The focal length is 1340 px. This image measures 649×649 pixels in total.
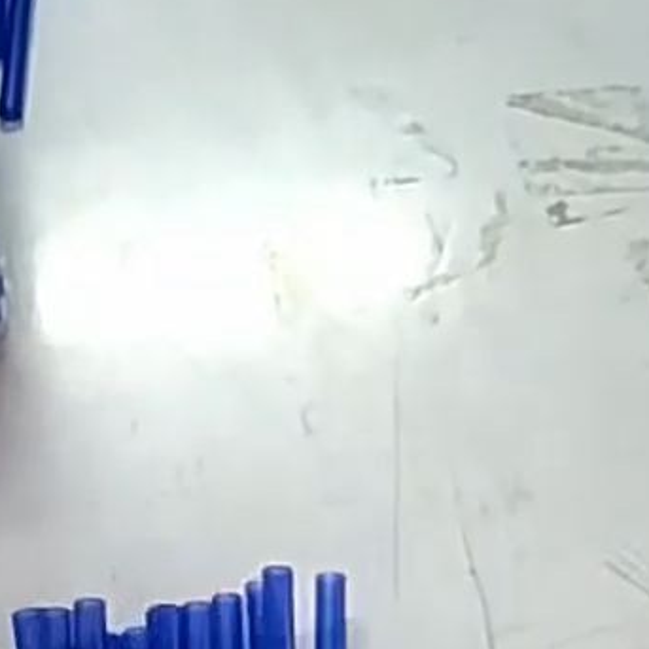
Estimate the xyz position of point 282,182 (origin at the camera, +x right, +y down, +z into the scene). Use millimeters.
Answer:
(-14, -48, 450)

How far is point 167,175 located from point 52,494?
120mm

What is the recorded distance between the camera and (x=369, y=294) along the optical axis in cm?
42.9

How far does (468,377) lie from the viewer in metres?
0.42

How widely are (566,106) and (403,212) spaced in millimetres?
74

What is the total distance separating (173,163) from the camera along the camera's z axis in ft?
1.49

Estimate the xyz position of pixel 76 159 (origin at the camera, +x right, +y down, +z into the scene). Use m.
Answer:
(-0.085, -0.057, 0.453)

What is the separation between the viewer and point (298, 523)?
392mm

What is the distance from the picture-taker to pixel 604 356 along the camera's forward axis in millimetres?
423

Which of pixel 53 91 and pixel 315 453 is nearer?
pixel 315 453

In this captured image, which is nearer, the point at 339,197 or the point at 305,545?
the point at 305,545

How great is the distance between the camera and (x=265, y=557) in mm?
387

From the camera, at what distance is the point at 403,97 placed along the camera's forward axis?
0.47 meters

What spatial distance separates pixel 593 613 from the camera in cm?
38.2

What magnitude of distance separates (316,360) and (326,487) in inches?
1.65

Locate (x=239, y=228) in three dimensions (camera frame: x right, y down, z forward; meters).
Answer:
(-0.028, -0.032, 0.440)

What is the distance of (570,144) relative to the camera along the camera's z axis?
0.46 meters

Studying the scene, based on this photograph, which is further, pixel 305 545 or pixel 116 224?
pixel 116 224

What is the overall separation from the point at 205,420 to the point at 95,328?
0.156 feet

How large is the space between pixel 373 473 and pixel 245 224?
9.7 cm

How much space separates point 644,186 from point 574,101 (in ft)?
0.14
